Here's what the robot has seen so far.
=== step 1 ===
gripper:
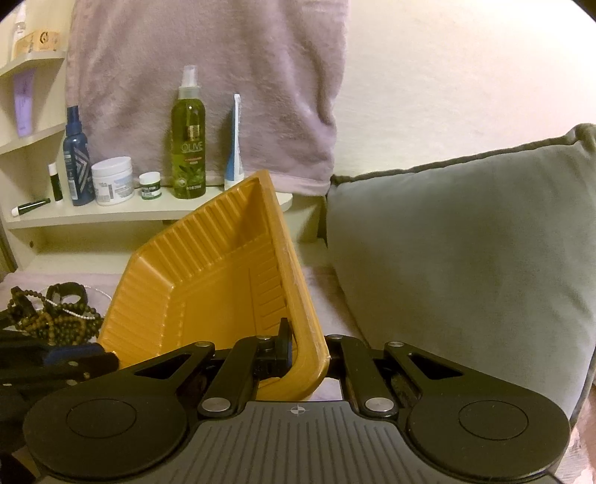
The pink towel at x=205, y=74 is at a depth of 0.302m.
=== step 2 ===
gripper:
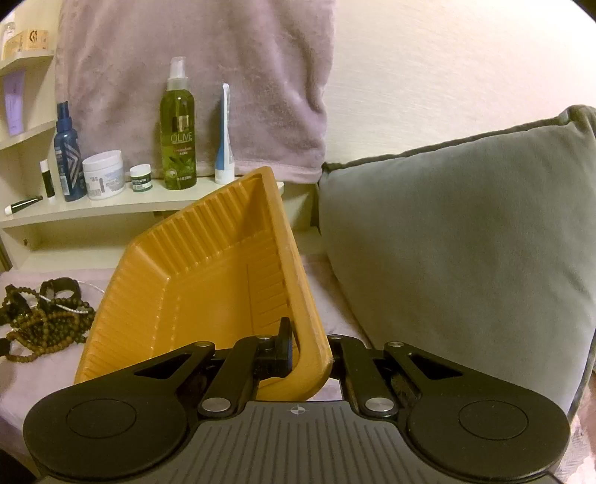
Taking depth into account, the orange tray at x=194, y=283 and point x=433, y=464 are 0.284m apart.
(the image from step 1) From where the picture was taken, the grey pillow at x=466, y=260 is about 0.201m away.
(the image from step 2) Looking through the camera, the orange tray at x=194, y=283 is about 0.285m away.
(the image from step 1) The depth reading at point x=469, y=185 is 0.209m.
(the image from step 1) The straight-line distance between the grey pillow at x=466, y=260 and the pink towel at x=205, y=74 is 0.377m.
